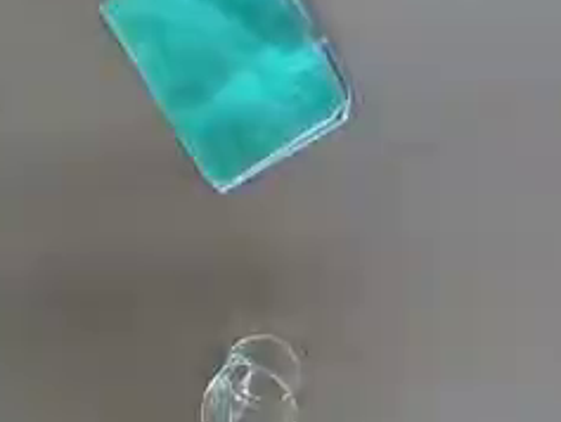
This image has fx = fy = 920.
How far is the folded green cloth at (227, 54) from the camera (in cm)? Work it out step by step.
Real size ≈ 11.6 cm
Opposite edges: (154, 99), (306, 7)
Apparent size = √((306 − 154)² + (99 − 7)²) = 178 px
Depth = focal length × real size ÷ apparent size = 920 × 11.6 ÷ 178 = 60.0 cm
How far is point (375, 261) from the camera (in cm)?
62.7
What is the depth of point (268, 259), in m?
0.625
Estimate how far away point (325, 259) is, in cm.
62.6
